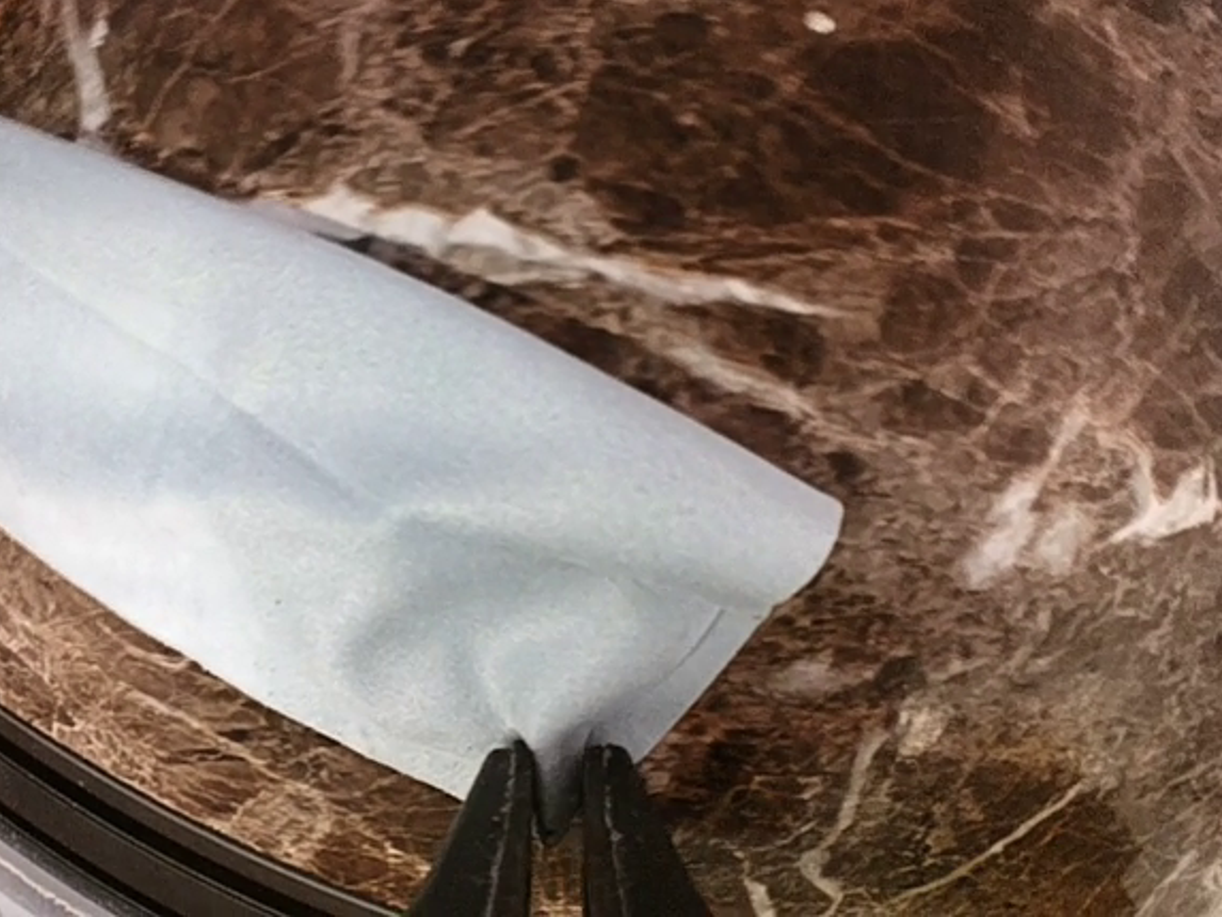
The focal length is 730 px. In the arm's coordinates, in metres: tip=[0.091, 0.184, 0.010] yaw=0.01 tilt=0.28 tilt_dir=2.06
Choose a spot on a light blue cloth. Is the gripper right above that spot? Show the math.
Light blue cloth: pixel (429, 534)
Spot straight below the gripper: (556, 777)
Gap right in the picture: about -0.016 m
Gap up in the picture: about 0.036 m
Picture right, in the arm's axes = (cos(yaw), sin(yaw)) = (cos(0.01), sin(0.01)) = (1.000, 0.010)
Picture up, in the arm's axes = (-sin(yaw), cos(yaw)) = (-0.010, 1.000)
Move = gap right * picture right + gap up * picture up = -0.016 * (1.000, 0.010) + 0.036 * (-0.010, 1.000) = (-0.016, 0.036) m
New position = tip + move = (0.091, 0.184) + (-0.016, 0.036) = (0.075, 0.220) m
Length of the move = sqrt((-0.016)^2 + 0.036^2) = 0.039 m
Lined up (within 0.02 m)? 0.039 >= 0.02, so no
